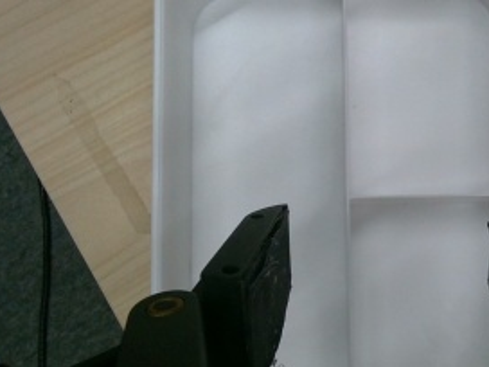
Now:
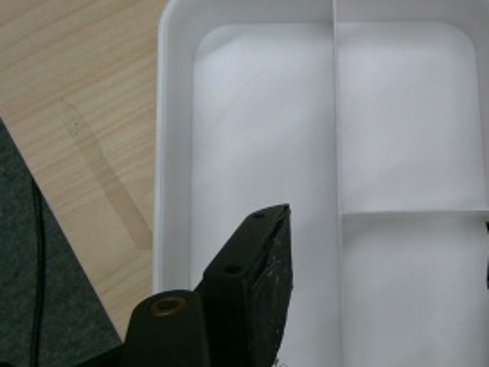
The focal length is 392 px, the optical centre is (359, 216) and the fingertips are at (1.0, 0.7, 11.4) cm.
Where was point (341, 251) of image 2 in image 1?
[349, 236]
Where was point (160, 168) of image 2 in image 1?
[158, 154]
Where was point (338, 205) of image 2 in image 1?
[346, 189]
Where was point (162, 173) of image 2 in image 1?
[160, 160]
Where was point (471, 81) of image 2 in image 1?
out of view
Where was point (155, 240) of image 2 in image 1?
[153, 230]
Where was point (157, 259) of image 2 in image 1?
[156, 251]
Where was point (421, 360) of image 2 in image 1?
[430, 351]
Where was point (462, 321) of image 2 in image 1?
[474, 311]
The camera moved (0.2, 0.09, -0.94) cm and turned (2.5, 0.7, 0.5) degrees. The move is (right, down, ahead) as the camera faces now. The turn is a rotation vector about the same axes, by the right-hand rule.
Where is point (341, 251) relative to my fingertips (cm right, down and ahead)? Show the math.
Same point in image 1: (349, 236)
Lens distortion: small
With the camera's turn undone = (349, 236) rotated by (-2.5, -0.7, -0.5) degrees = (344, 253)
Shift in x = 344 - 341 = 3 px, too small to triangulate
Depth ≈ 18.9 cm
Right of the camera = (x - centre x) × depth / focal length = (341 - 359) × 18.9 / 392 = -0.9 cm
Down from the camera = (y - centre y) × depth / focal length = (251 - 216) × 18.9 / 392 = 1.7 cm
Offset = (right, down, depth) - fingertips = (-0.9, 1.7, 18.9) - (1.0, 0.7, 11.4) = (-1.9, 1.0, 7.5) cm
Is that point where the fingertips would close? no
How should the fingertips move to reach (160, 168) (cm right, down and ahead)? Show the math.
Same point in image 1: (158, 154)
Lens distortion: small
With the camera's turn undone = (158, 154) rotated by (-2.5, -0.7, -0.5) degrees = (153, 173)
Shift in x = 153 - 160 = -7 px, too small to triangulate
Depth ≈ 16.8 cm
Right of the camera = (x - centre x) × depth / focal length = (160 - 359) × 16.8 / 392 = -8.5 cm
Down from the camera = (y - centre y) × depth / focal length = (168 - 216) × 16.8 / 392 = -2.1 cm
Offset = (right, down, depth) - fingertips = (-8.5, -2.1, 16.8) - (1.0, 0.7, 11.4) = (-9.5, -2.8, 5.4) cm
Is that point where the fingertips would close? no
